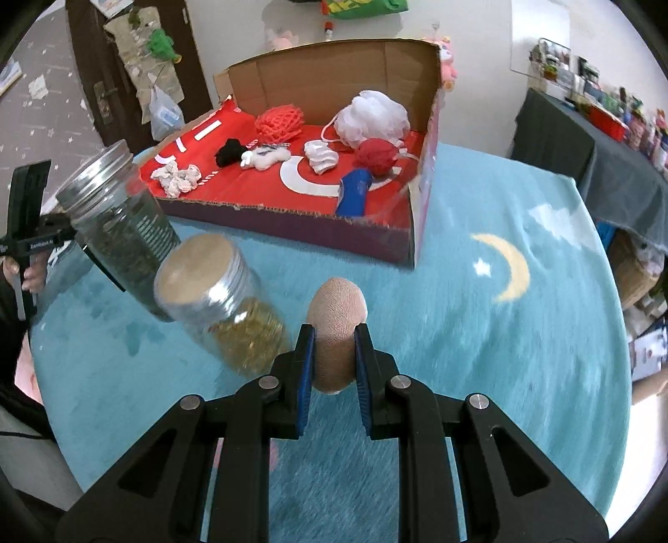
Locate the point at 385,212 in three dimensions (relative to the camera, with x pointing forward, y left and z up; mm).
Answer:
(133, -28, 29)

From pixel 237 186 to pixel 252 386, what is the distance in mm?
245

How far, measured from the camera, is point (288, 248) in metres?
0.198

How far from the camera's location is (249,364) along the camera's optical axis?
122 millimetres

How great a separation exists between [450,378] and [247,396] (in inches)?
4.12

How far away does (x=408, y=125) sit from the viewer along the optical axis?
27.1 centimetres

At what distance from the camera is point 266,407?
69 millimetres

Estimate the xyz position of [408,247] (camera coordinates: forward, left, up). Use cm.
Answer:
(15.0, -4.6, 1.1)

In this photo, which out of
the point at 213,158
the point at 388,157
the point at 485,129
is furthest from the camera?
the point at 485,129

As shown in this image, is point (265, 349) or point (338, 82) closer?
point (265, 349)

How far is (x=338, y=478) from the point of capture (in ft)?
0.306

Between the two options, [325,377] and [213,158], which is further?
[213,158]

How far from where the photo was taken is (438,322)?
0.142m

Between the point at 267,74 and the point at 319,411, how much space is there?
1.468 ft

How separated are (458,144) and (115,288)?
133.1 centimetres

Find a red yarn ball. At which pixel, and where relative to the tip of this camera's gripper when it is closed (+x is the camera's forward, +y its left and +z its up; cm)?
(378, 155), offset (8.8, -4.1, 13.8)

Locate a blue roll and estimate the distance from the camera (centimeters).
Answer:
(355, 192), 20.2 centimeters

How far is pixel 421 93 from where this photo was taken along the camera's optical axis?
0.884 feet

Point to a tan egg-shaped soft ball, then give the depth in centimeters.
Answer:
(337, 321), 11.4 centimeters

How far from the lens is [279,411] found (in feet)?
0.225
